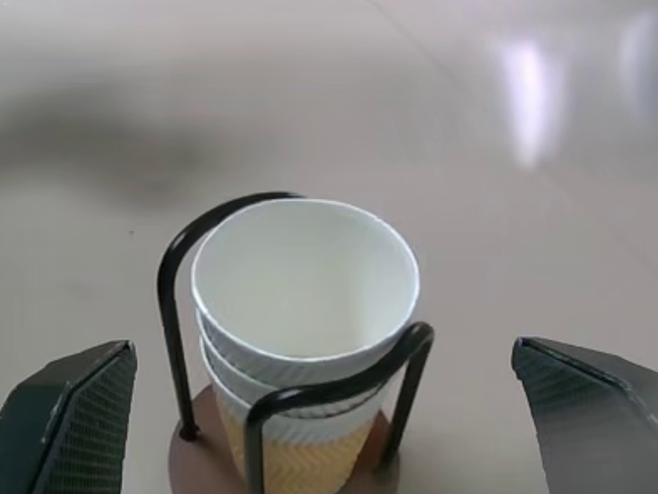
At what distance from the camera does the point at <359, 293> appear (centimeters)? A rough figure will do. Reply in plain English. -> About 21 cm from the camera.
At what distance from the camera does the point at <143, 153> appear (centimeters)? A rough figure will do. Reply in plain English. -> About 45 cm from the camera.
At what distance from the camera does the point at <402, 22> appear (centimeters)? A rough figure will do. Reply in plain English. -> About 61 cm from the camera.
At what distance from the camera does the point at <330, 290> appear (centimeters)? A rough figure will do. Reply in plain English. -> About 21 cm from the camera.
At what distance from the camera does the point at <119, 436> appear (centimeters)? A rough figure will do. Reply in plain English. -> About 9 cm from the camera.
